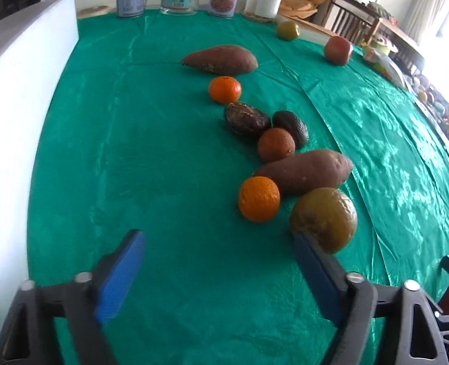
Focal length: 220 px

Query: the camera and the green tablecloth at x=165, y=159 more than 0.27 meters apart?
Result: No.
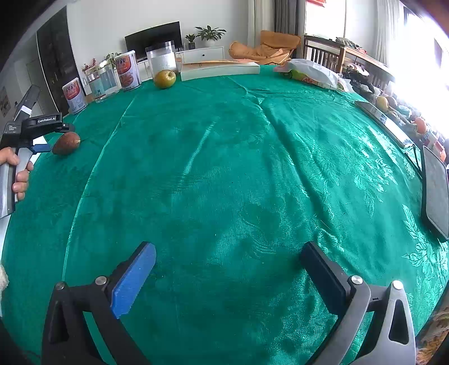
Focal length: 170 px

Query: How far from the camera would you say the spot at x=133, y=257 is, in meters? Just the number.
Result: 0.083
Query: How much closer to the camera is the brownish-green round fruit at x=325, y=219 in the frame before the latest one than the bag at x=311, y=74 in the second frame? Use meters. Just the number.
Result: 0.185
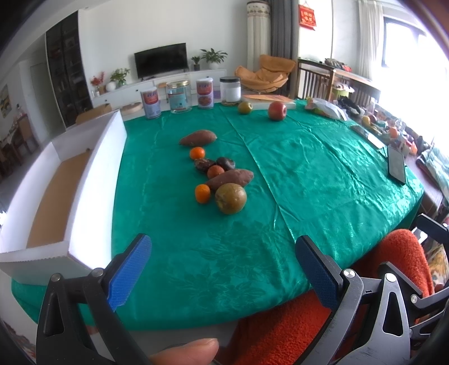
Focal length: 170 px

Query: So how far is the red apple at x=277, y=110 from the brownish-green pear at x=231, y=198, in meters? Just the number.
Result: 0.397
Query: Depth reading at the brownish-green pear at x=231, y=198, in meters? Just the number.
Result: 0.252
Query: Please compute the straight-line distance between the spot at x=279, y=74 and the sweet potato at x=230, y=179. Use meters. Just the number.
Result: 2.168
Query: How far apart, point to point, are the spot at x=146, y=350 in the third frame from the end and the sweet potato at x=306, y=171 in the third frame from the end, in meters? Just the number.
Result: 0.164
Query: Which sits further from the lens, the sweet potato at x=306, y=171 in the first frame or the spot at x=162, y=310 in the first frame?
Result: sweet potato at x=306, y=171 in the first frame
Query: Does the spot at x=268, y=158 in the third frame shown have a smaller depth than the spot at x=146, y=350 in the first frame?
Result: No.
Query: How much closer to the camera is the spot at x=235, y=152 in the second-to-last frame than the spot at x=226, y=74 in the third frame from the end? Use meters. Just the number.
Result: 0.072
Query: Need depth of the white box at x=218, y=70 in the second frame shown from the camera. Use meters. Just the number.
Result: 0.352
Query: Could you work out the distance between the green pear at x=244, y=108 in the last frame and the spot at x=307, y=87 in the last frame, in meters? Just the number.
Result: 2.092
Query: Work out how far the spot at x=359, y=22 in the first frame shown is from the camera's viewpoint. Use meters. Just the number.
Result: 1.359
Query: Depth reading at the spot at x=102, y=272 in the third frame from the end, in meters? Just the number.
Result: 0.072
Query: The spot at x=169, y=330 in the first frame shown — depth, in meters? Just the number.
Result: 0.108
